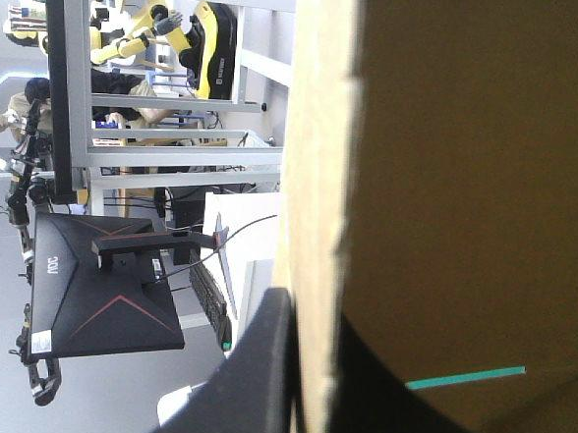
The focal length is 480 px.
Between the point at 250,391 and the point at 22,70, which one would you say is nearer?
the point at 250,391

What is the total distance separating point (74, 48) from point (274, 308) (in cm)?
155.8

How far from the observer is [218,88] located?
3.110 meters

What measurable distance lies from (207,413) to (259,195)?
1913 mm

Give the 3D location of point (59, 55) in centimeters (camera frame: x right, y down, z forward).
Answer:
(-67.2, -47.4, 142.8)

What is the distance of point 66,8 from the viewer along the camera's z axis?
4.549 ft

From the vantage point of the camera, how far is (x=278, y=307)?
0.104 meters

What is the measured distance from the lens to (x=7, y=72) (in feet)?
11.742

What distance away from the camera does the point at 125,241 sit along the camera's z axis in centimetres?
169.9

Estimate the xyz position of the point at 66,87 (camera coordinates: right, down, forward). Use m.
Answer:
(-0.668, -0.388, 1.466)

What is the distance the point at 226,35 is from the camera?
2.982 m

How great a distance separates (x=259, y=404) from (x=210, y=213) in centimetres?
183.7

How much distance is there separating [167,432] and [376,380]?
32 millimetres

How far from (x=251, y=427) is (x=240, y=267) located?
1.472 m

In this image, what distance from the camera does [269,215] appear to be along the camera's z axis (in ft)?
5.880

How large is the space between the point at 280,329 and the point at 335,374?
1.8cm

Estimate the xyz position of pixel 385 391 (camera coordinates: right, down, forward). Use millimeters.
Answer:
(15, 26, 74)

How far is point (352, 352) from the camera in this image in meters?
0.086

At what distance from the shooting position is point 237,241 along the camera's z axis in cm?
159.3
